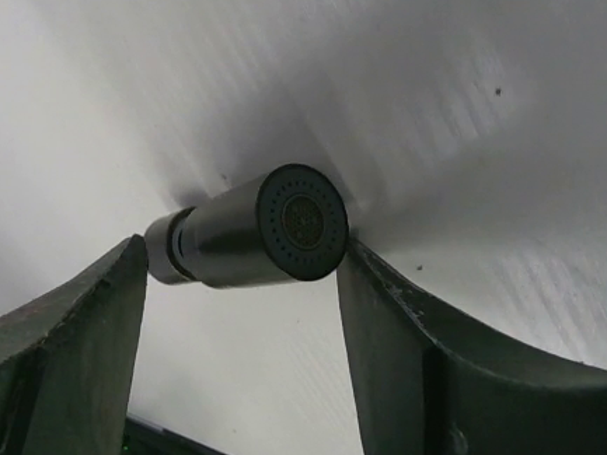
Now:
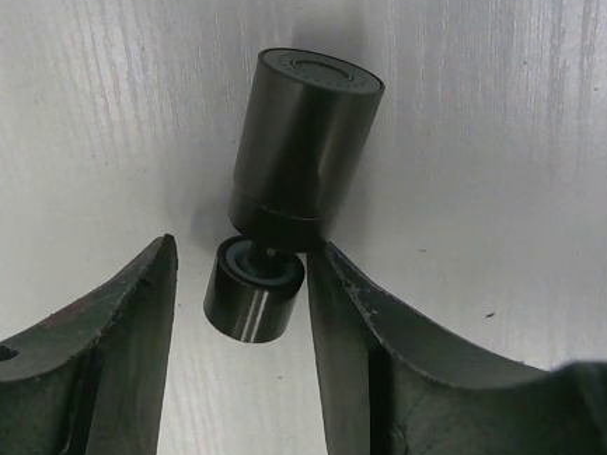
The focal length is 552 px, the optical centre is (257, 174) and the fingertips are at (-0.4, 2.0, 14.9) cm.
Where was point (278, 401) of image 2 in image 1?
[298, 341]
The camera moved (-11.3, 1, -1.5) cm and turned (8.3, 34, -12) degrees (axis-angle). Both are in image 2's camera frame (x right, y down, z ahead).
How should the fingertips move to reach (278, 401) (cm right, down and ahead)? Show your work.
Same point in image 1: (298, 341)
Lens distortion: small
Without the rotation = (298, 341) rotated by (-8.3, -34, 12) degrees = (-125, 440)
Disparity in x = -125 - 278 = -403 px
Pixels from centre = -125 - 257 = -382 px
Depth = (focal length * move right - pixels from centre * move ahead) / disparity = (552 * (-11.3) - (-382) * (-1.5)) / (-403) = (-6237.6 - 573) / (-403) = -6810.6 / (-403) = 16.9 cm
Right of the camera = (x - centre x) * depth / focal length = (278 - 257) * 16.9 / 552 = 0.6 cm
Down from the camera = (y - centre y) * depth / focal length = (401 - 174) * 16.9 / 552 = 6.9 cm
Offset = (right, down, depth) - fingertips = (0.6, 6.9, 16.9) - (-0.4, 2.0, 14.9) = (1.0, 4.9, 2.0) cm
Is that point where the fingertips would close? no
